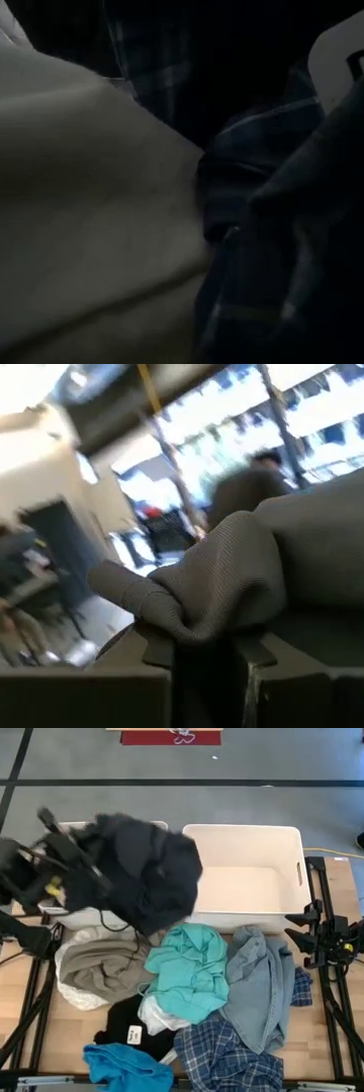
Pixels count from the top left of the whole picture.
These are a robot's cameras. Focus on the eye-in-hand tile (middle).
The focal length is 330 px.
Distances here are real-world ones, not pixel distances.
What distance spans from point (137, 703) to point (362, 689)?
0.02 metres

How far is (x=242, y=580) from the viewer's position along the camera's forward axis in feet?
0.26

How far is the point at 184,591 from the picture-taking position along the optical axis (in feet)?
0.29

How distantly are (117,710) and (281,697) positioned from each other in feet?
0.08

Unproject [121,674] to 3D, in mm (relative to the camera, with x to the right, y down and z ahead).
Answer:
(-7, 14, 34)

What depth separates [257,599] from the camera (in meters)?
0.08

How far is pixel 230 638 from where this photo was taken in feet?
0.24

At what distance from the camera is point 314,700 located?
3.9cm

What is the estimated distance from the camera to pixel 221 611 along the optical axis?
0.08 meters

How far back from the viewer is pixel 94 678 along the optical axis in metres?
0.03

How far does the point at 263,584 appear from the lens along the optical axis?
83 millimetres

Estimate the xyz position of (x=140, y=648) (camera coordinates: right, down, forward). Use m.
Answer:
(-0.008, 0.021, 0.065)

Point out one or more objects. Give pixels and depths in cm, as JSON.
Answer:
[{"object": "dark garment", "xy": [202, 602], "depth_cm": 8.5}]
